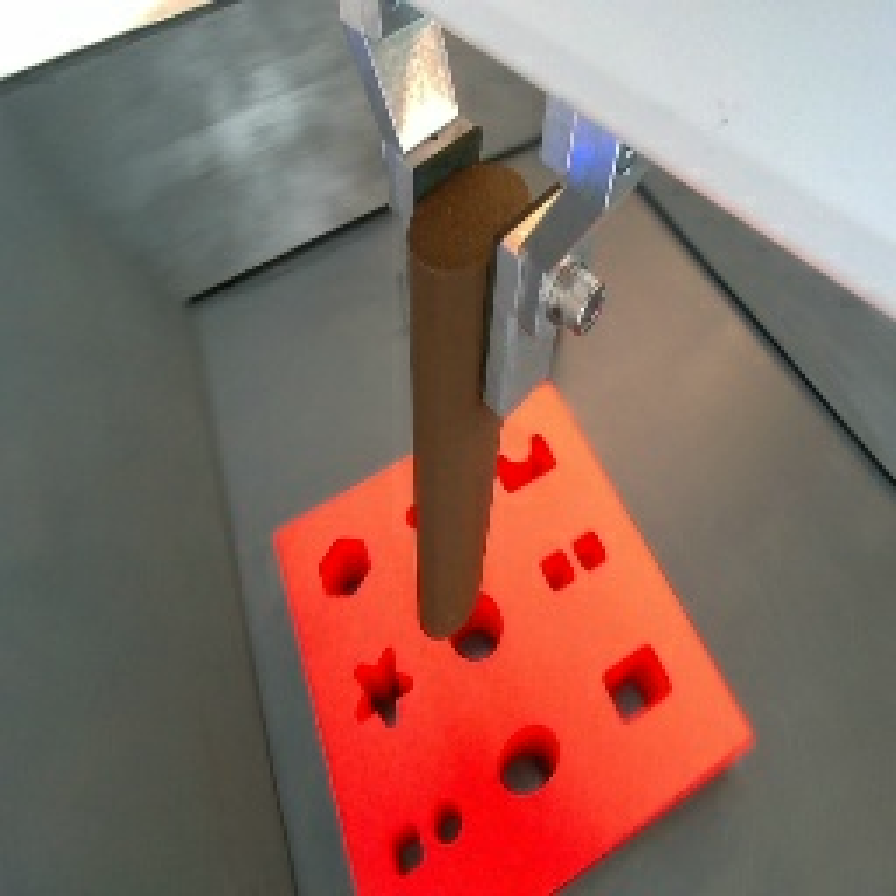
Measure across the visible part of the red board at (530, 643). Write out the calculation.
True size ≈ 22.1 cm
Edges: (331, 758), (659, 570)
Size in the image = √((659 - 331)² + (758 - 570)²) = 378 px
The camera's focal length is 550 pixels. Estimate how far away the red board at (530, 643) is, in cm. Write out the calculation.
Depth = focal length · true size / size in the image = 550 · 22.1 / 378 = 32.2 cm
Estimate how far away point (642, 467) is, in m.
0.45
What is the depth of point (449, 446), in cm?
14.3
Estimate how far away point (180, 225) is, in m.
0.57
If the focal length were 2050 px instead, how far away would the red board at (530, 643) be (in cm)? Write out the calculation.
Depth = focal length · true size / size in the image = 2050 · 22.1 / 378 = 119.9 cm
